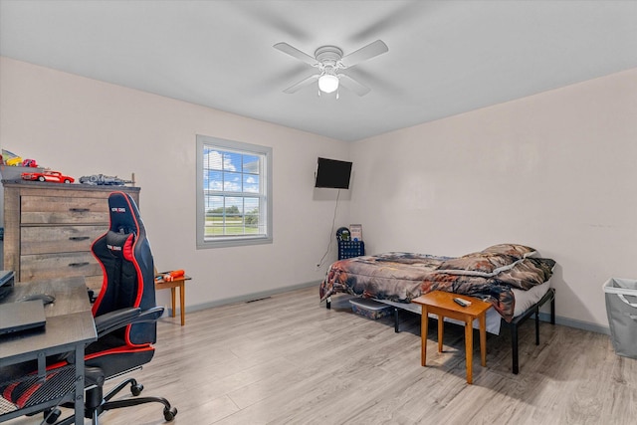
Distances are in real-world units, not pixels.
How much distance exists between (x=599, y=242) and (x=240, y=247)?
4148mm

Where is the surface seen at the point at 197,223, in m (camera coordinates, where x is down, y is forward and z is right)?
(0.14, 3.79, -1.56)

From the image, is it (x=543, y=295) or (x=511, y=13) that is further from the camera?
(x=543, y=295)

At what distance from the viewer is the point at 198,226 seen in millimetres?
3799

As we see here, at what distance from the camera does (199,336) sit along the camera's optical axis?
297 cm

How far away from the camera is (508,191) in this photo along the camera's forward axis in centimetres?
363

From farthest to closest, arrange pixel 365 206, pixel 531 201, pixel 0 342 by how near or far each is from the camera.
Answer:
pixel 365 206 → pixel 531 201 → pixel 0 342

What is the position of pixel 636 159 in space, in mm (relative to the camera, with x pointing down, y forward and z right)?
(-502, 2809, 3028)

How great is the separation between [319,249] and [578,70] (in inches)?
156

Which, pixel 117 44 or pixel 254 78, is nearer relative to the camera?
pixel 117 44

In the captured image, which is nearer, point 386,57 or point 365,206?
point 386,57

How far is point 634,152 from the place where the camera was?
2818mm

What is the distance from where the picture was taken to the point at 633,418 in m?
1.75

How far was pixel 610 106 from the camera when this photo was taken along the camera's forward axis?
116 inches

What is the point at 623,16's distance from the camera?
2.04m

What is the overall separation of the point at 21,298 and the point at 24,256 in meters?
0.95

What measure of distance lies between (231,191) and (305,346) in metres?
2.44

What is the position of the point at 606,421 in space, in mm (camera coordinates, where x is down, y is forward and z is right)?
(1232, 1738, 1698)

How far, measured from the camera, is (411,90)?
129 inches

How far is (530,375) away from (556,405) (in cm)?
35

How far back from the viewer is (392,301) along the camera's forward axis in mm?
3152

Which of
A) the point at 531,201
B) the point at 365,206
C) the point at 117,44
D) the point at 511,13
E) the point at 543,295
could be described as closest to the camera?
the point at 511,13

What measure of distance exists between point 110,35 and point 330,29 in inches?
67.1
